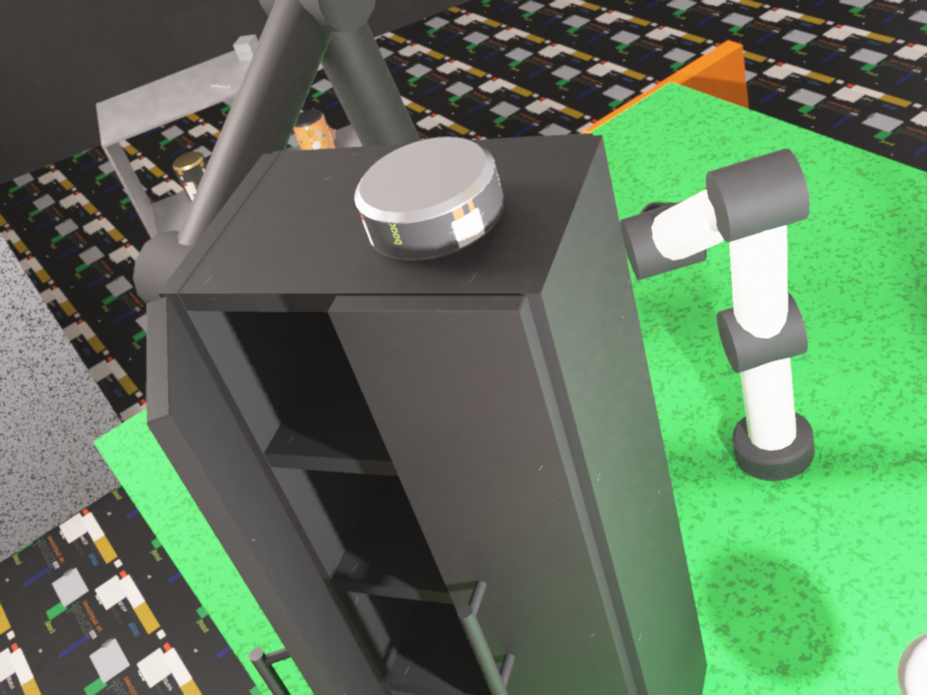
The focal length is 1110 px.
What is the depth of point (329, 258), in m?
0.669
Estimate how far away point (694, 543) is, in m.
1.183
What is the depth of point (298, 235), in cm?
69.8
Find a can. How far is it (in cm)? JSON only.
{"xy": [430, 199], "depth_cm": 62.3}
